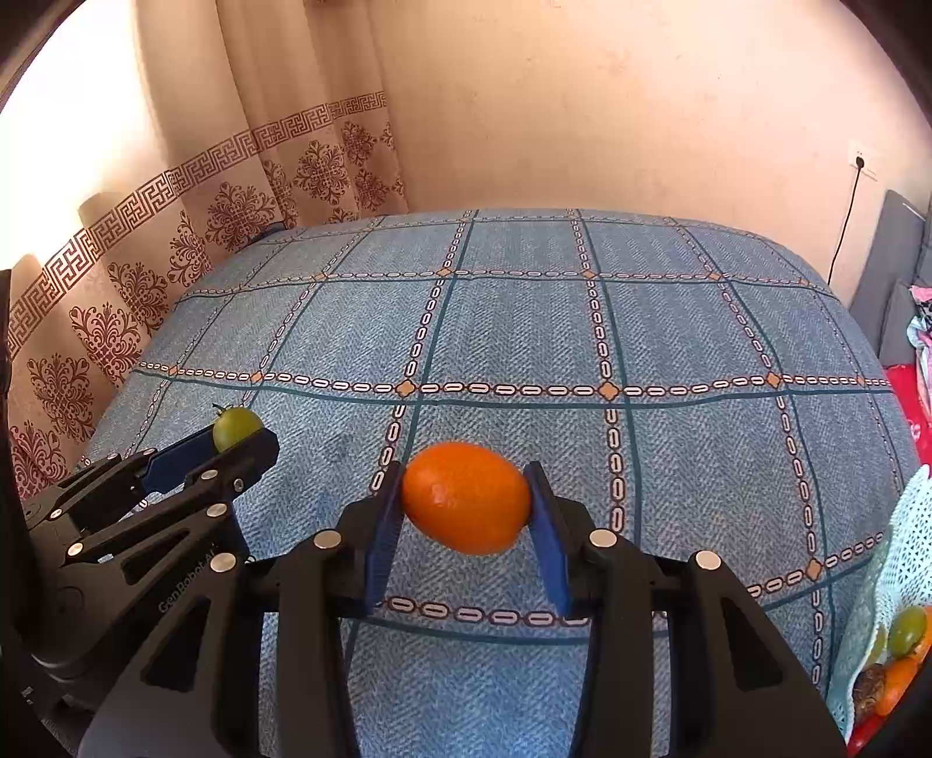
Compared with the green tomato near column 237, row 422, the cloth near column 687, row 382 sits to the right in the photo.
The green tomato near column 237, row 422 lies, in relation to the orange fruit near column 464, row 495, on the left side of it in the image.
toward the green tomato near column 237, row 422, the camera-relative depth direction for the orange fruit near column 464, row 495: farther
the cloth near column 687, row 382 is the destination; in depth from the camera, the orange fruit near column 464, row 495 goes farther
